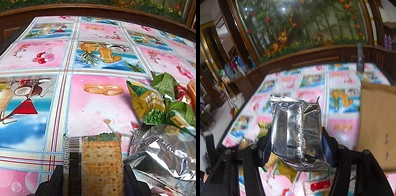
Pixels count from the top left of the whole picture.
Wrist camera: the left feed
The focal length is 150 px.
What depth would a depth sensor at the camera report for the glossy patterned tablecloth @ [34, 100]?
18.2 cm
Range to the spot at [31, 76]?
22.2 cm
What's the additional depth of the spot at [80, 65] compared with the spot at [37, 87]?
5.2 cm
